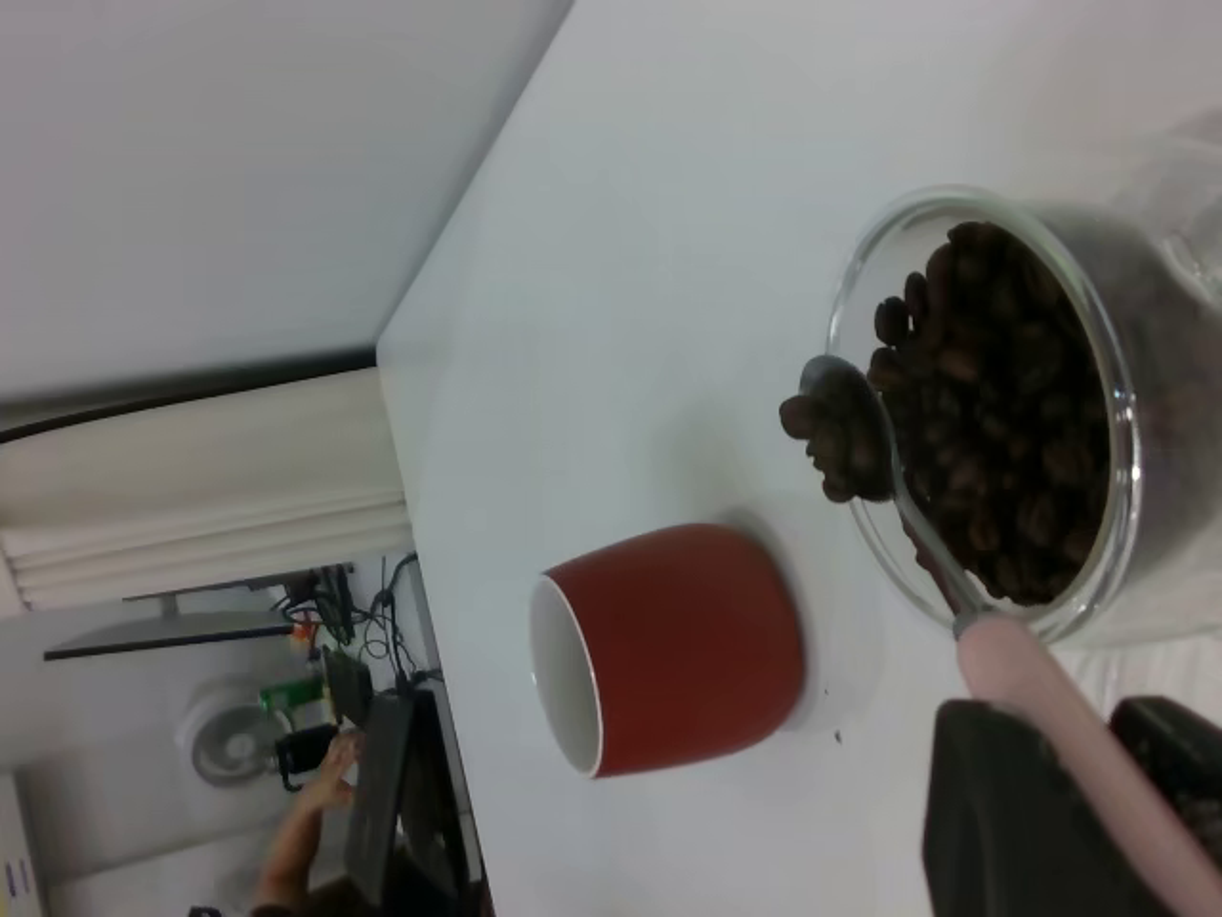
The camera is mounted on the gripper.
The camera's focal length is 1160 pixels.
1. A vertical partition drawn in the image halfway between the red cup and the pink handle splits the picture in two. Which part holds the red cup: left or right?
left
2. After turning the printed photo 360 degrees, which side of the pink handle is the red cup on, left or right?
left
